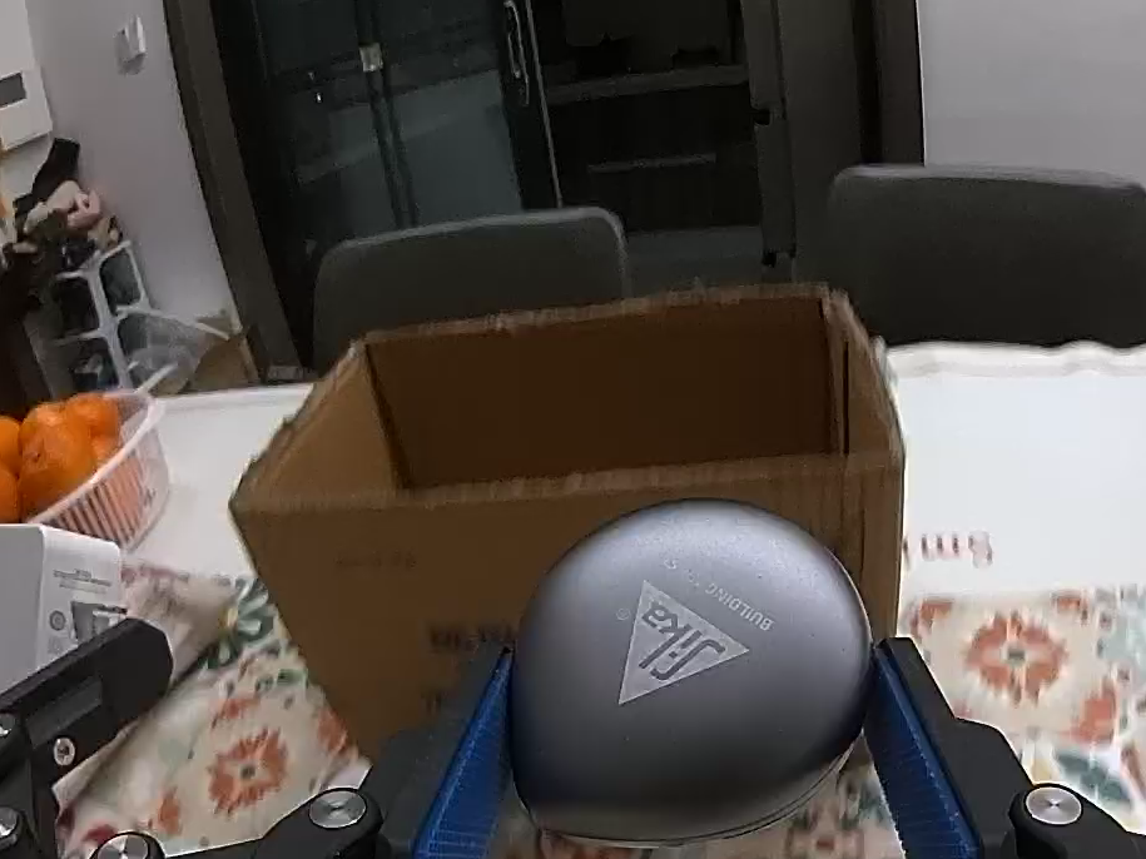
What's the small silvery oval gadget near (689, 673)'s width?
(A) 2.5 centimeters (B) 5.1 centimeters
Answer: B
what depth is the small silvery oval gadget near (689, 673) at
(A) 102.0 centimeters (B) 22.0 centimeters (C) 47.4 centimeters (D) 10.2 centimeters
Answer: D
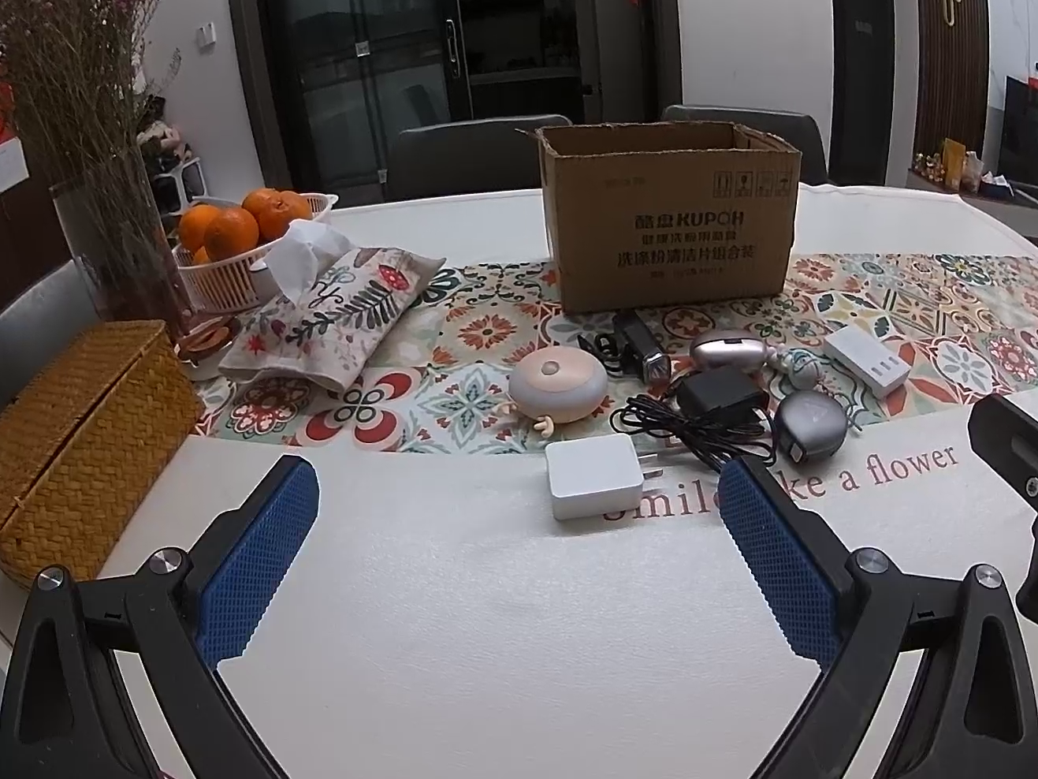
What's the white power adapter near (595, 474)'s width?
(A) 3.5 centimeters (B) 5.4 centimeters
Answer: B
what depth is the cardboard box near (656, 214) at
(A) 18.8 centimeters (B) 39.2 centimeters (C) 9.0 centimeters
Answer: B
